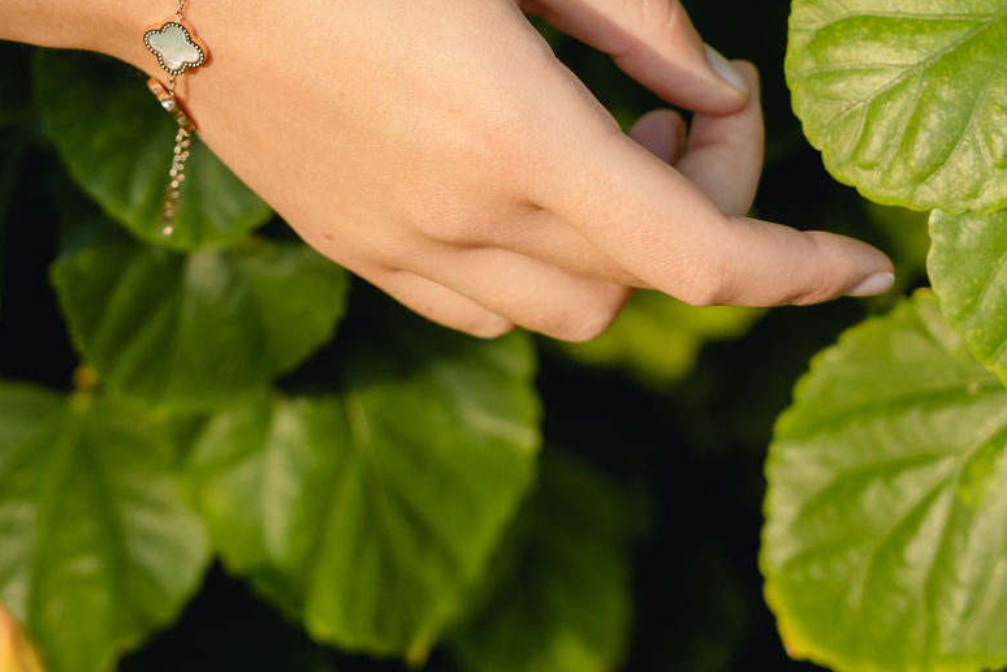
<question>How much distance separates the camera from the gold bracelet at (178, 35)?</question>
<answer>39.8 cm</answer>
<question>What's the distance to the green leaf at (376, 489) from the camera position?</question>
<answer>48.7 cm</answer>
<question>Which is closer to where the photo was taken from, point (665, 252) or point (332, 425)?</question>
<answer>point (665, 252)</answer>
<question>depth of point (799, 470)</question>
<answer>41.3 cm</answer>
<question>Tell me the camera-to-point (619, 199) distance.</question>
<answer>36.4 cm</answer>
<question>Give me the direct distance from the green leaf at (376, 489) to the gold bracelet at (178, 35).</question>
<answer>13.3 cm</answer>
